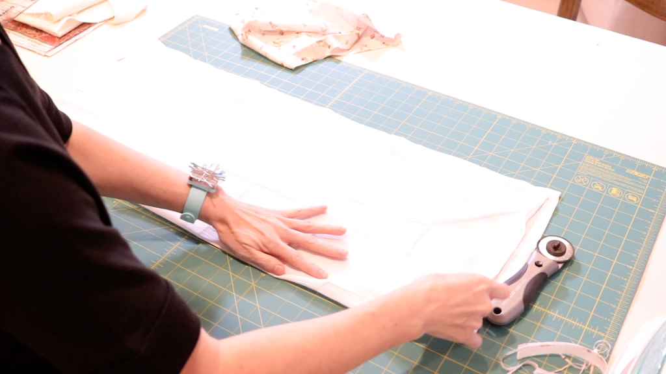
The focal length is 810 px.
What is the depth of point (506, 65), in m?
1.414
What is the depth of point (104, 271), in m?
0.748
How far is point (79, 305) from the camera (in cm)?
74.0
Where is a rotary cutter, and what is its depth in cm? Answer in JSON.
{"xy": [531, 278], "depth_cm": 101.8}
